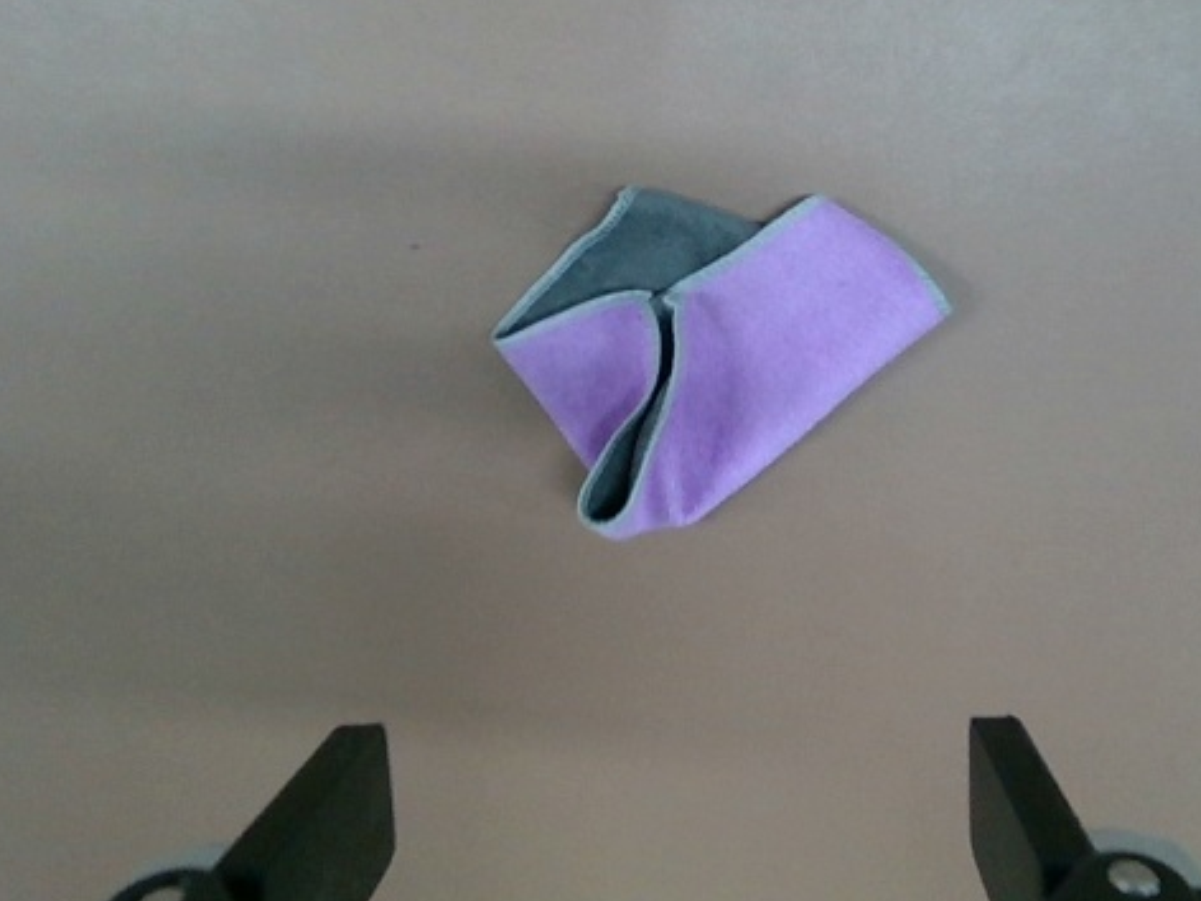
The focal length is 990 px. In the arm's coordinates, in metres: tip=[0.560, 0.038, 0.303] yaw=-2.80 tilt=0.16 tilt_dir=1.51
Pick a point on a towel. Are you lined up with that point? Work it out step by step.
Towel: at (756, 365)
Going straight down, the gripper lands at: (760, 335)
Error right in the picture: about -0.003 m
Error up in the picture: about -0.014 m
Picture right, in the arm's axes = (cos(yaw), sin(yaw)) = (cos(-2.80), sin(-2.80)) = (-0.942, -0.335)
Picture up, in the arm's axes = (-sin(yaw), cos(yaw)) = (0.335, -0.942)
Move = error right * picture right + error up * picture up = -0.003 * (-0.942, -0.335) + (-0.014) * (0.335, -0.942) = (-0.002, 0.014) m
New position = tip + move = (0.560, 0.038) + (-0.002, 0.014) = (0.558, 0.052) m
Distance to move = sqrt((-0.002)^2 + 0.014^2) = 0.014 m
Lined up (within 0.02 m)? 0.014 < 0.02, so yes
